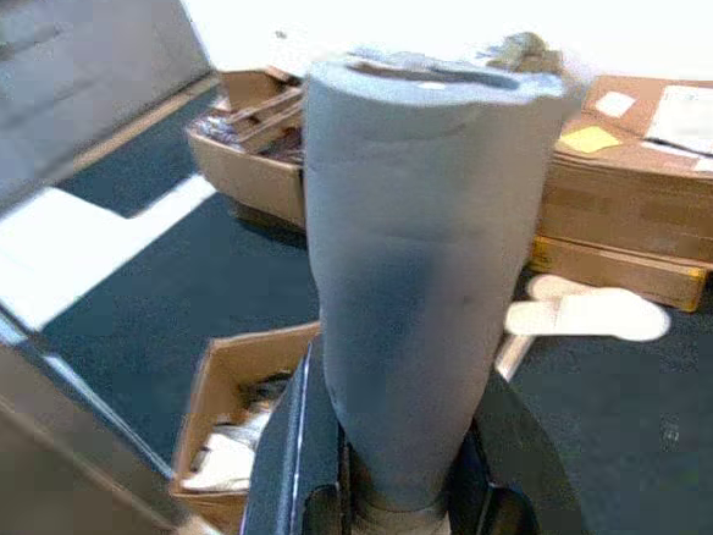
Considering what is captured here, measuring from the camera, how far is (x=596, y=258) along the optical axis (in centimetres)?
103.1

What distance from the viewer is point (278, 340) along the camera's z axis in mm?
960

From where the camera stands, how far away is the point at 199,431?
86.2 cm

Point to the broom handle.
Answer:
[425,277]

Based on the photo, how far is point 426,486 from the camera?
2.86 inches

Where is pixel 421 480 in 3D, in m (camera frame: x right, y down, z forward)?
(0.009, 0.030, 0.071)

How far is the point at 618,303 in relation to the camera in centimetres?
101.5

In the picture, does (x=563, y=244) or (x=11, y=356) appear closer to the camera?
(x=11, y=356)

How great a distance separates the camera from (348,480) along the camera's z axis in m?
0.070

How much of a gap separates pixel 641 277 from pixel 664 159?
0.235m

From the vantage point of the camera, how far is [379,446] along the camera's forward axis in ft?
0.220

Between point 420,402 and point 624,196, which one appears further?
point 624,196

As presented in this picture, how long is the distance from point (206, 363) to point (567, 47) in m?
1.010

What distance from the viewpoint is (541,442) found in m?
0.073

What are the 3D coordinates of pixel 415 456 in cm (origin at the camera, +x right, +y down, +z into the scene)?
(0.8, 2.5, 6.7)

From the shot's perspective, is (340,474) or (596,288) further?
(596,288)

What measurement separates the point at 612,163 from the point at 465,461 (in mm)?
970

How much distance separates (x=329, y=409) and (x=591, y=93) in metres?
1.189
